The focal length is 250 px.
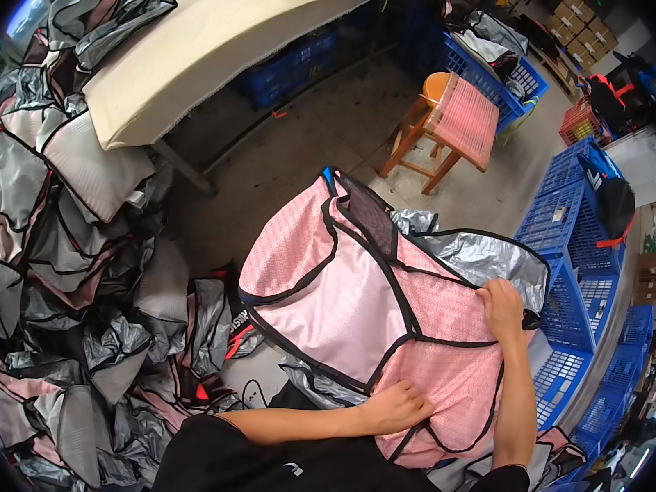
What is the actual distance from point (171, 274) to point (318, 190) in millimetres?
666

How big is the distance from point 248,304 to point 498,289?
463 millimetres

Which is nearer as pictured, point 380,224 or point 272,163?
point 380,224

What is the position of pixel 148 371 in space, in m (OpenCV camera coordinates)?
(-0.728, 0.514, 0.728)

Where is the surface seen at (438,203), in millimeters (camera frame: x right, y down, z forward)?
(576, -222, 1211)

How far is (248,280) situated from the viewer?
437 millimetres

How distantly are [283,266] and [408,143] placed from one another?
719 mm

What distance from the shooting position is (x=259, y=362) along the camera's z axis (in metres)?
1.037

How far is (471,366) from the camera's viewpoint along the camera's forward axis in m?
0.400

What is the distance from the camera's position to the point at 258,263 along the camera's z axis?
45.8cm

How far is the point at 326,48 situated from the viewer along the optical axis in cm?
104.0

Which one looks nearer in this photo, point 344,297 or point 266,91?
point 344,297

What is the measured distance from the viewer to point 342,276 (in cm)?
45.6

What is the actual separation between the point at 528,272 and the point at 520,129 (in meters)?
1.522

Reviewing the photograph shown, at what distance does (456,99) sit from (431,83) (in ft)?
0.339

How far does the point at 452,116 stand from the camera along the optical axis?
622 mm

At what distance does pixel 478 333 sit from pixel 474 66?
124.4 cm

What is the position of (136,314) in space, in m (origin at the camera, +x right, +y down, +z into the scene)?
(-0.667, 0.242, 0.663)

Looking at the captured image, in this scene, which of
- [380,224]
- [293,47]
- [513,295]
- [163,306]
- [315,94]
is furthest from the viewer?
[315,94]

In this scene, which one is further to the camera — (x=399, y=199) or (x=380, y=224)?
(x=399, y=199)

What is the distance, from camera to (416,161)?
1266 mm

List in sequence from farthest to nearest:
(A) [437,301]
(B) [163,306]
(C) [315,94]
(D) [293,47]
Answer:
(C) [315,94], (D) [293,47], (B) [163,306], (A) [437,301]

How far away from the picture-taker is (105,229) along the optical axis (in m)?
0.559
